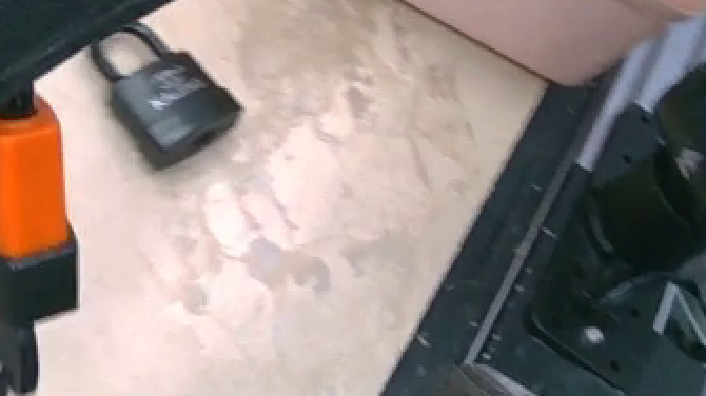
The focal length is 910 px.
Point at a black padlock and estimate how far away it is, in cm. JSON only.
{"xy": [173, 108], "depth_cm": 46.8}
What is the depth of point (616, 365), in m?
0.507
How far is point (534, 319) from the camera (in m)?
0.507
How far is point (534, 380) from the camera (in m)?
0.491
